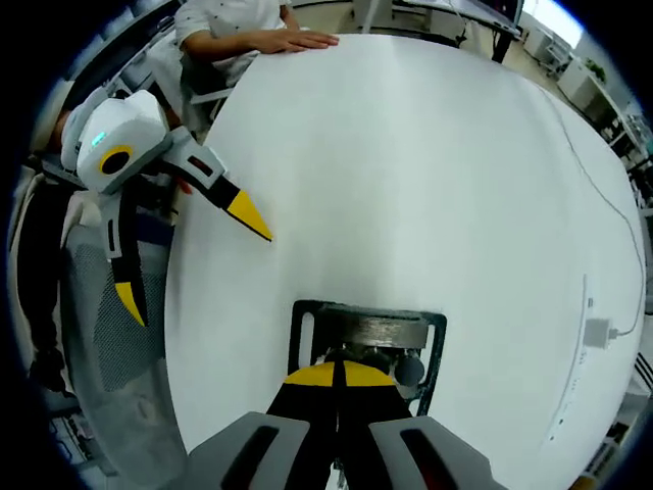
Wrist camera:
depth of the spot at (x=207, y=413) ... 7.2 inches.
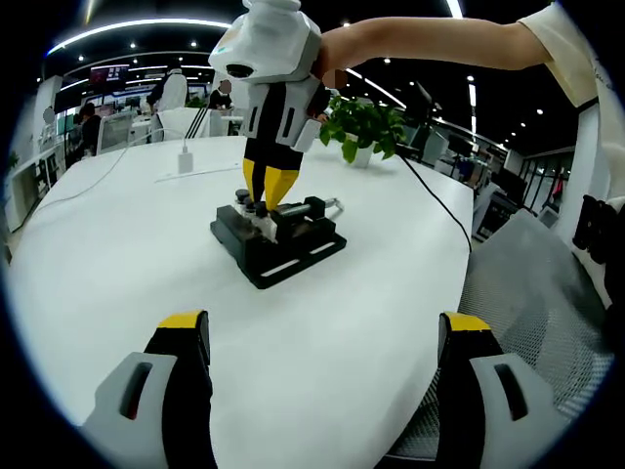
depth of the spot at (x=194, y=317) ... 3.3 inches.
